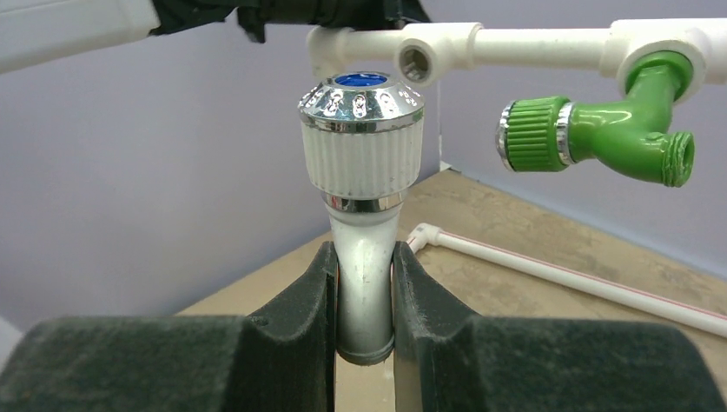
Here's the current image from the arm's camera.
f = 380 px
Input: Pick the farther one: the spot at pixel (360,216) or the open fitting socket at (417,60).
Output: Comparing the spot at pixel (360,216) with the open fitting socket at (417,60), the object at greater depth is the open fitting socket at (417,60).
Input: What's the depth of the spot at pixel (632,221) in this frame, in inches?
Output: The range from the camera to the spot at pixel (632,221) is 24.4 inches.
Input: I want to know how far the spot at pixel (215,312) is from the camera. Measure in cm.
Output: The depth of the spot at pixel (215,312) is 60.5 centimeters.
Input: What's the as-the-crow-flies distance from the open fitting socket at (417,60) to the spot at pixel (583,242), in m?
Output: Taking depth into account, the open fitting socket at (417,60) and the spot at pixel (583,242) are 0.512 meters apart.
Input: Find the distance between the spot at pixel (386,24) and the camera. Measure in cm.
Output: Seen from the camera, the spot at pixel (386,24) lies at a depth of 33.3 centimeters.
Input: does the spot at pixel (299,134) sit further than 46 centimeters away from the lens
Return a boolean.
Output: true
